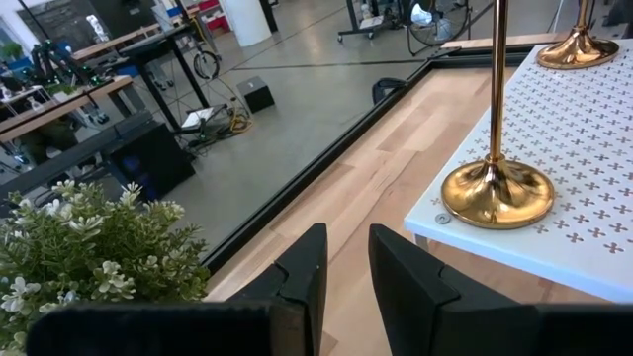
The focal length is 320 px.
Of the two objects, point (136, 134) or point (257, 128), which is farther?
point (257, 128)

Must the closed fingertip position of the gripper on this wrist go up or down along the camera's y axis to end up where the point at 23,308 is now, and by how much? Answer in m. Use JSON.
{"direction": "down", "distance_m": 0.068}

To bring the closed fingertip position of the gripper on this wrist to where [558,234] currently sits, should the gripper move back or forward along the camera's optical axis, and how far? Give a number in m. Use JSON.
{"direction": "forward", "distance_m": 0.073}

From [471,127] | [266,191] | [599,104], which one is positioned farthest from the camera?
[266,191]

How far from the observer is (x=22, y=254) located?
0.23 m

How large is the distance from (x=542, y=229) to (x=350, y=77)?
319.3 cm

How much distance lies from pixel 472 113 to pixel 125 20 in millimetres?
3596

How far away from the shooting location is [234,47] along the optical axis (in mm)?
5222

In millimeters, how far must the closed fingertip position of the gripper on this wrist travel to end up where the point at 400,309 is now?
36

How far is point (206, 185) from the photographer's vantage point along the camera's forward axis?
2.43 meters

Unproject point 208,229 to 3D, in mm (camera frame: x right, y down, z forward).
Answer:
(-686, 302, 1972)

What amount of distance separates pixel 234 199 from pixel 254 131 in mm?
980

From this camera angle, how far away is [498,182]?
203mm

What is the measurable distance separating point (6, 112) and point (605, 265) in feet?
9.52

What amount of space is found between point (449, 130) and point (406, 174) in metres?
0.13

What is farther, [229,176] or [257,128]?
[257,128]

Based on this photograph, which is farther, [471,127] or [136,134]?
[136,134]

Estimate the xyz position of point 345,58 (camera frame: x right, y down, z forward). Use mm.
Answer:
(304, -1416, 3709)

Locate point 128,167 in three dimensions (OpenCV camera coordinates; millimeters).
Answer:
(-1428, -99, 2375)

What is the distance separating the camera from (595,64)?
30.5cm

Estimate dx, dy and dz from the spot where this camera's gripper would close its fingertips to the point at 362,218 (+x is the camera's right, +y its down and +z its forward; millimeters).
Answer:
(50, 32, 336)

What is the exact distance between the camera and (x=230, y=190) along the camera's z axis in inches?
88.64

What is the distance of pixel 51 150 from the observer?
2.47 meters

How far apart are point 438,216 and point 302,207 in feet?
1.01

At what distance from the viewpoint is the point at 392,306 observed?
0.270 feet

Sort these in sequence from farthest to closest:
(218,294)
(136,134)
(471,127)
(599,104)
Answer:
(136,134), (471,127), (218,294), (599,104)

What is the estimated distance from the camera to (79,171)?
2.60 m
